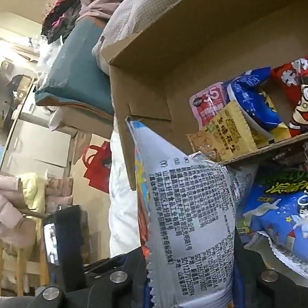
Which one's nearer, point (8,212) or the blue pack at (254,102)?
The blue pack at (254,102).
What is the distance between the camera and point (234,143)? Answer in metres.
0.235 m.
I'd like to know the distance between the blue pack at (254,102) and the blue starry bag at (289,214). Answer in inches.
4.7 in.
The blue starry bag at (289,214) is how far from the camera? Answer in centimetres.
14.8 cm.
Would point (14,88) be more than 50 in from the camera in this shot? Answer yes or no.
Yes.
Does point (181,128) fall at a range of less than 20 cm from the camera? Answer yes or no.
No.
